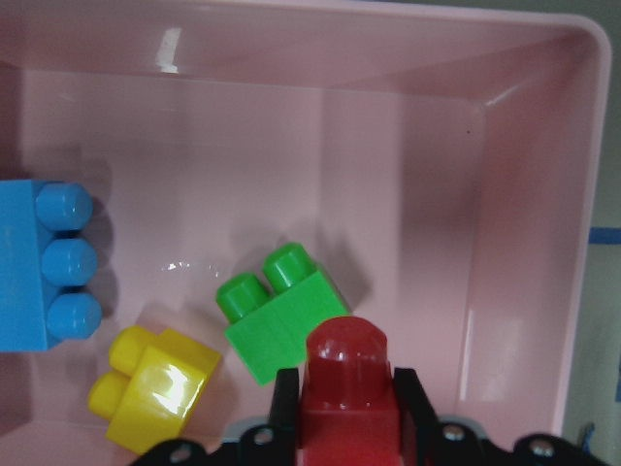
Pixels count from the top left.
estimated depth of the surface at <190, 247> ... 27.6 cm
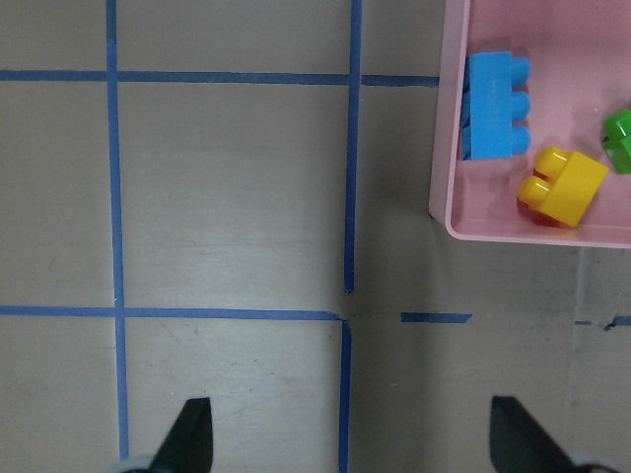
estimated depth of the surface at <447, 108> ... 39.4 cm
